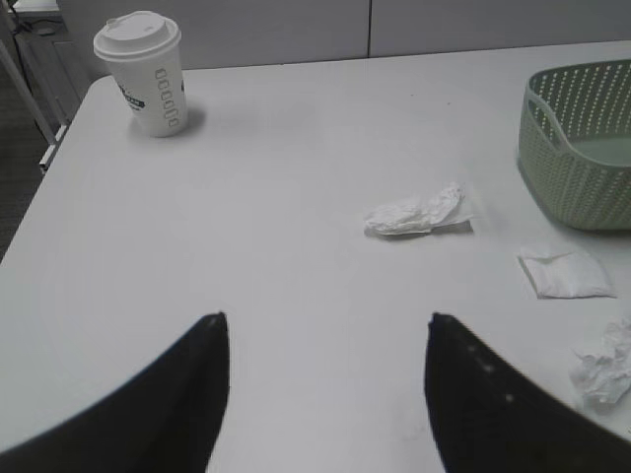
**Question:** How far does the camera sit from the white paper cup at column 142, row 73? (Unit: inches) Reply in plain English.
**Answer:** I'd say 20.4 inches.

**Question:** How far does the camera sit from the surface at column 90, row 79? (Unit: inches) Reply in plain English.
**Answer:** I'd say 27.8 inches.

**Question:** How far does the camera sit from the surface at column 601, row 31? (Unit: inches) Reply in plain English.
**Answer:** I'd say 27.6 inches.

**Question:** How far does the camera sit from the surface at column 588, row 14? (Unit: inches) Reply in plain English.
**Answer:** I'd say 26.9 inches.

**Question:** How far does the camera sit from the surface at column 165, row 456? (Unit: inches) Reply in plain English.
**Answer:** I'd say 3.1 inches.

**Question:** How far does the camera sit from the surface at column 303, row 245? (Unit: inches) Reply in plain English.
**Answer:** I'd say 18.1 inches.

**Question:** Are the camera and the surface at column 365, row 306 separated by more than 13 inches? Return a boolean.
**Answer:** true

